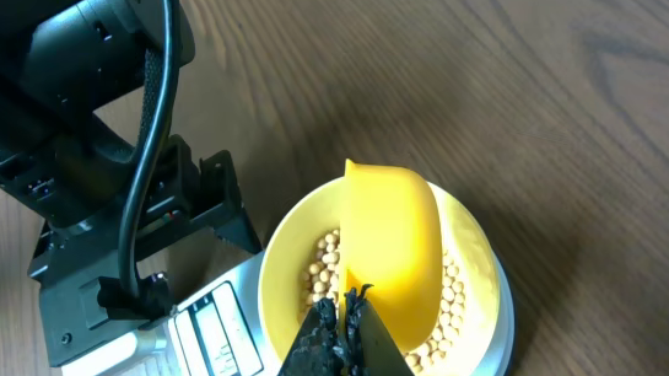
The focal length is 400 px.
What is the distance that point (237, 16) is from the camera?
425mm

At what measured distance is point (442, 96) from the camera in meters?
0.323

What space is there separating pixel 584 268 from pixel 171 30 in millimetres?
263

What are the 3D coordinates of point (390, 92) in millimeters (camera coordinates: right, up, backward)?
(47, 80, -337)

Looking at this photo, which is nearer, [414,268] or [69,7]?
[414,268]

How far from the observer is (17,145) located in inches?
6.82

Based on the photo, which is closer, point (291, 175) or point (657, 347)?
point (657, 347)

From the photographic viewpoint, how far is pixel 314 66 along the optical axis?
1.212 ft

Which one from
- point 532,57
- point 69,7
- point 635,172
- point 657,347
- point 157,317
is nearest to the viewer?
point 69,7

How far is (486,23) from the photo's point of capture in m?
0.339

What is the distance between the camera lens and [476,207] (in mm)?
281

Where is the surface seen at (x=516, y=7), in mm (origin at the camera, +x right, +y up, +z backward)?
(153, 151, -338)

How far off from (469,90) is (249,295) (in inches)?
9.04

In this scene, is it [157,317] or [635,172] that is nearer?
[157,317]

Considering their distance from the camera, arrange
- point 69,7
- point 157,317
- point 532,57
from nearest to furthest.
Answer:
point 69,7, point 157,317, point 532,57

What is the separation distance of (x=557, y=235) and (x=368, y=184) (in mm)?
197

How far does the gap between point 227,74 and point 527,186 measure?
0.950 feet

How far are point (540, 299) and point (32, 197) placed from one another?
0.290 metres

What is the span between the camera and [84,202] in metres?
0.202

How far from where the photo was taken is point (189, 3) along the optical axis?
0.456m

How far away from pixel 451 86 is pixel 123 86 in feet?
0.798

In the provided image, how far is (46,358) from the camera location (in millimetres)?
325

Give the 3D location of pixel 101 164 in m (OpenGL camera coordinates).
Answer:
(-0.121, 0.012, -0.203)
